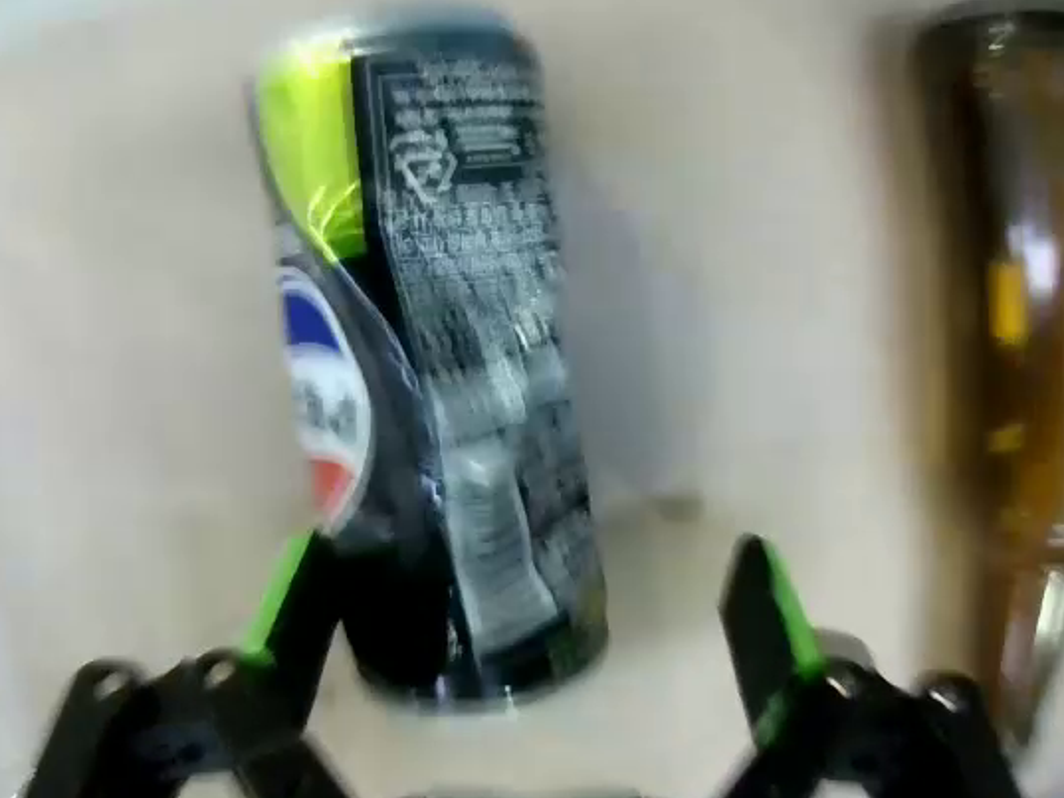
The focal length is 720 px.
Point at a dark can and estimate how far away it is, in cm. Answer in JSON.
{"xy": [399, 125], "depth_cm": 9.8}
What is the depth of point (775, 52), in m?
0.14
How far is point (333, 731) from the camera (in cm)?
16.9
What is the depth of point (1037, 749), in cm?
18.1
